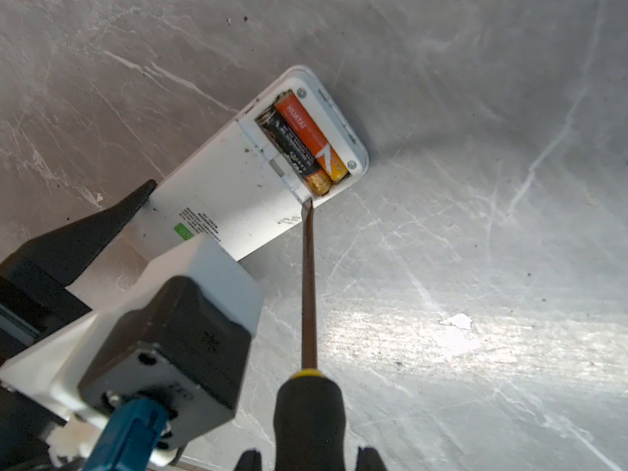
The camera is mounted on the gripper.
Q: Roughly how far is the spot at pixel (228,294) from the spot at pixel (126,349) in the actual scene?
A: About 33 mm.
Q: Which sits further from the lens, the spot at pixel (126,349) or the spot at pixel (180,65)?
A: The spot at pixel (180,65).
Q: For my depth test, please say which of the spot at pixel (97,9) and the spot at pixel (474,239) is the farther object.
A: The spot at pixel (97,9).
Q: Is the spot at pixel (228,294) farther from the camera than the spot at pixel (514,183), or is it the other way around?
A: The spot at pixel (514,183).
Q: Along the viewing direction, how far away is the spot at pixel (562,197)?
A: About 157 mm.
